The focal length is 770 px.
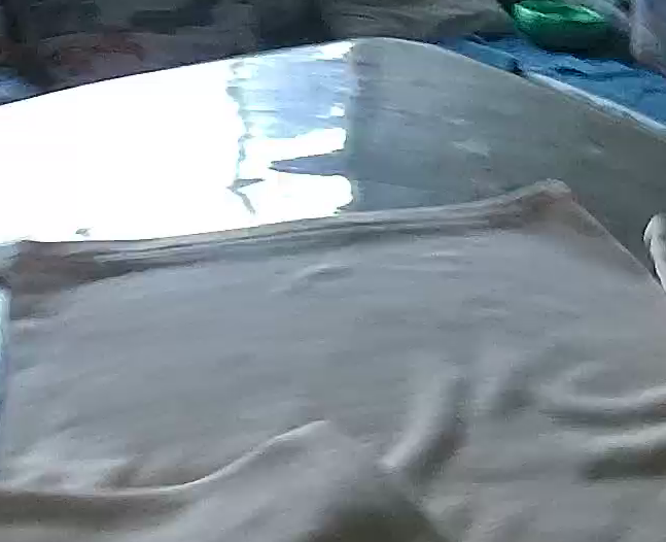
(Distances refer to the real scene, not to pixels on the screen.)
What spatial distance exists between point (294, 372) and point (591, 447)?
0.354 ft

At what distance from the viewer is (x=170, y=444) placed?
0.788 feet

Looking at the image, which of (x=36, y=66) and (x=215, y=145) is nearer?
(x=215, y=145)

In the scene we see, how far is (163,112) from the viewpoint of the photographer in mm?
539

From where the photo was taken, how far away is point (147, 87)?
598mm

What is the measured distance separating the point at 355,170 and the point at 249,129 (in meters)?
0.098

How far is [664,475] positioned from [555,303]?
105mm

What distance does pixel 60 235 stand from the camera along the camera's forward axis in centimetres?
37.5

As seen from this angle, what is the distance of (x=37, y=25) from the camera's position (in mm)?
1653

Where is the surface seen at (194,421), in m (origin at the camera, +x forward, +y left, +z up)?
(0.250, 0.046, -0.050)

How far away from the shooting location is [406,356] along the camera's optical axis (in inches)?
11.26

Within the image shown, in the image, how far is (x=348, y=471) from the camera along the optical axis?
8.13 inches

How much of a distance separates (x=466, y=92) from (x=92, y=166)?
30.4 cm

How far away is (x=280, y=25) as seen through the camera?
2086 mm

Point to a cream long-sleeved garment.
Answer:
[344, 376]

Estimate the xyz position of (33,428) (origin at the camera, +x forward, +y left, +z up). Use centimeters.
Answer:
(24.6, 10.3, -5.2)

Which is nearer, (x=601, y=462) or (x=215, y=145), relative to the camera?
(x=601, y=462)

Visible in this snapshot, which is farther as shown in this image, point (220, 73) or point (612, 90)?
point (612, 90)
